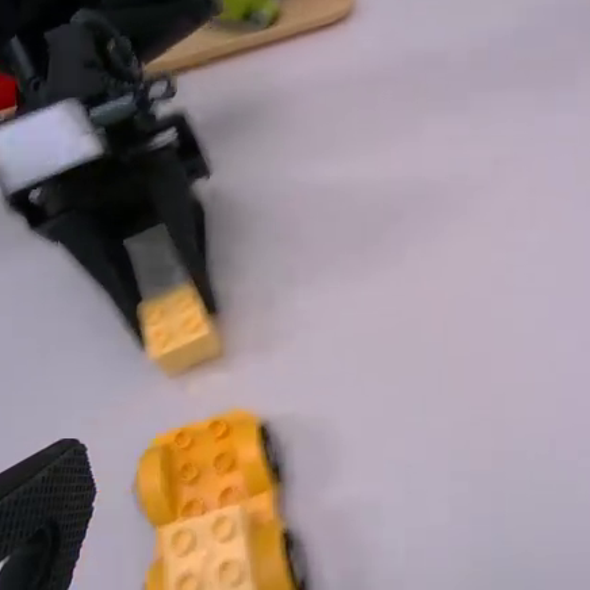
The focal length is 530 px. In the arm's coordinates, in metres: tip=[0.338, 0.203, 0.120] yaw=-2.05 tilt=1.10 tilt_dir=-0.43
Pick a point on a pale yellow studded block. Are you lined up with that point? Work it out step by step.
Pale yellow studded block: pixel (179, 329)
Going straight down, the gripper lands at: (384, 582)
Gap right in the image ≈ -0.097 m
Gap up in the image ≈ 0.112 m
Image right, in the arm's axes = (cos(yaw), sin(yaw)) = (cos(-2.05), sin(-2.05)) = (-0.461, -0.887)
Image up, in the arm's axes = (-sin(yaw), cos(yaw)) = (0.887, -0.461)
Move = gap right * image right + gap up * image up = -0.097 * (-0.461, -0.887) + 0.112 * (0.887, -0.461) = (0.144, 0.034) m
Target = tip + move = (0.338, 0.203) + (0.144, 0.034) = (0.482, 0.237) m
Distance to move = sqrt(0.144^2 + 0.034^2) = 0.148 m
Lined up (within 0.02 m)? 0.148 >= 0.02, so no
